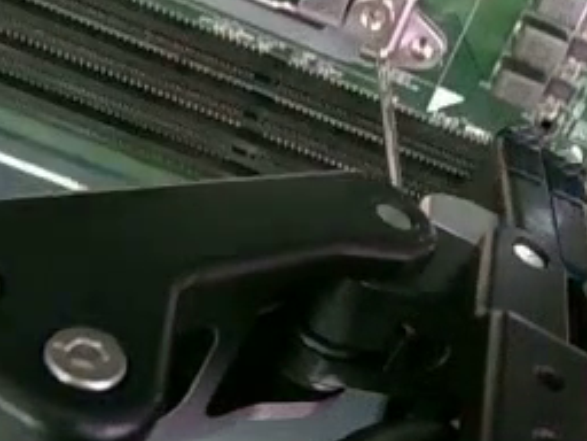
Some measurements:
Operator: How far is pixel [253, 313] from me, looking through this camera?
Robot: 9.9 cm
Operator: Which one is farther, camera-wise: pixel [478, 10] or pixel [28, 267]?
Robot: Pixel [478, 10]
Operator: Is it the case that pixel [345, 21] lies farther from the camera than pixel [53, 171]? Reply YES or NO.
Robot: NO
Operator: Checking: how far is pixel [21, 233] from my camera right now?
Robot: 8.5 cm
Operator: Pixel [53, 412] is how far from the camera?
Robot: 6.9 cm
